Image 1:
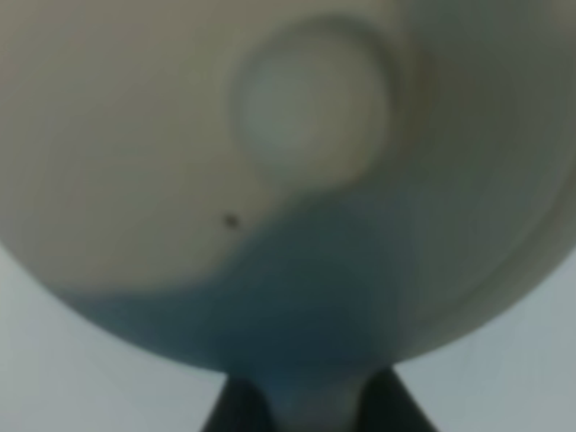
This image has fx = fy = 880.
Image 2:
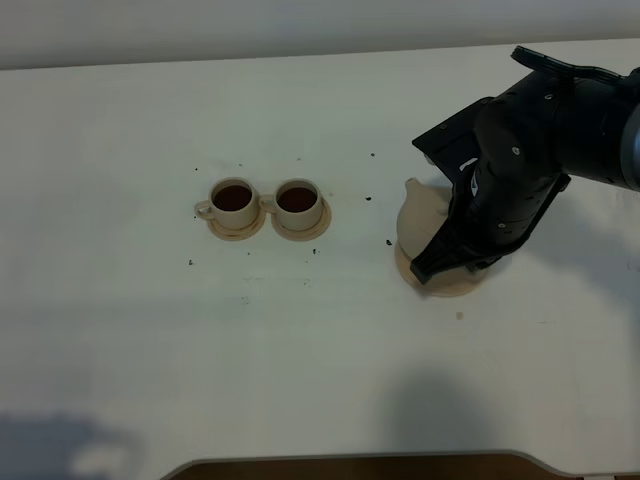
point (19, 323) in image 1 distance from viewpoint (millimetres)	200
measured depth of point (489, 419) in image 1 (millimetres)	220
